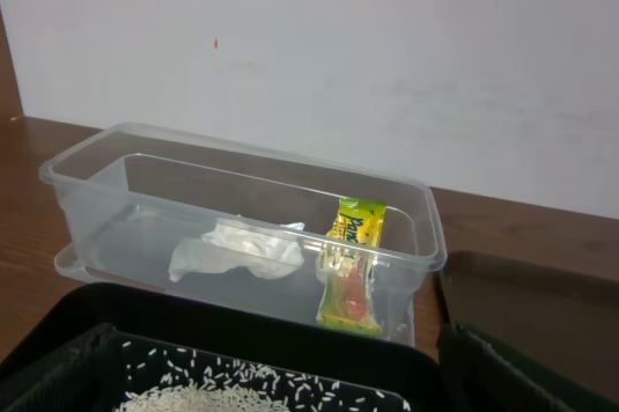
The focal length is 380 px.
(1) Camera view: the brown serving tray @ (566, 316) left or right of the gripper?
[A] right [B] left
Solution: A
(2) What is the forward (approach-axis) distance from the jaw tips to the brown serving tray @ (566, 316)?
[A] 22 cm [B] 39 cm [C] 72 cm
Solution: A
